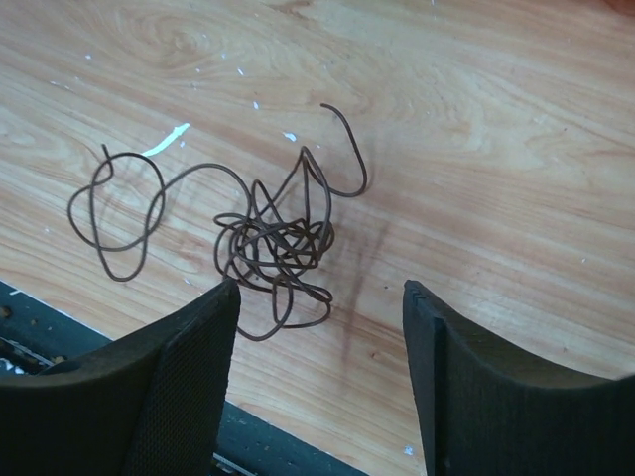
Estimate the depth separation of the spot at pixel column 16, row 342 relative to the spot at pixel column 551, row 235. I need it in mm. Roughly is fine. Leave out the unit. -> 83
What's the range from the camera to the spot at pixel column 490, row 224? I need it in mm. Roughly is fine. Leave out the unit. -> 196
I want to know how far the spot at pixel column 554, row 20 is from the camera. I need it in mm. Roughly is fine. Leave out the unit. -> 196
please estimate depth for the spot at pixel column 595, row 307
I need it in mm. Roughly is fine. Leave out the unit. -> 184
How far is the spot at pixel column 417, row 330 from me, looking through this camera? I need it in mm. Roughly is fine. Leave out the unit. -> 118
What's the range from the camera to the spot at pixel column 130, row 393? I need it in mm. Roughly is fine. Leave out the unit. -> 71
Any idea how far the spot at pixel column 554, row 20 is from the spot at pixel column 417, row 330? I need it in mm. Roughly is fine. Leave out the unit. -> 174
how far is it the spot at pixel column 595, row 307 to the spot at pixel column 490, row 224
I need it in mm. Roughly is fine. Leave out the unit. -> 59
